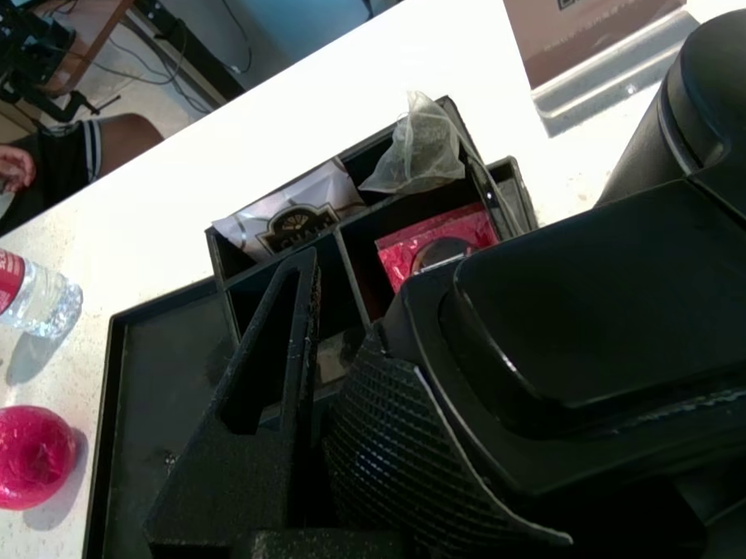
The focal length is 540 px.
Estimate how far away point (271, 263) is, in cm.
32.0
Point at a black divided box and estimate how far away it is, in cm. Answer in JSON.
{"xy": [348, 231], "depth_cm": 30.8}
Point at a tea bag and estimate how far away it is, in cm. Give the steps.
Pixel: (418, 149)
Endpoints: (392, 142), (462, 179)
Size in the image = √((462 − 392)² + (179 − 142)²) = 79 px
Real size ≈ 4.1 cm
Depth = focal length × real size ÷ size in the image = 540 × 4.1 ÷ 79 = 28.0 cm
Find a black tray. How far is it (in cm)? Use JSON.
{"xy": [149, 406], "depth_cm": 43.0}
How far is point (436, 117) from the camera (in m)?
0.268
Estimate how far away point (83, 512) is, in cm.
42.7
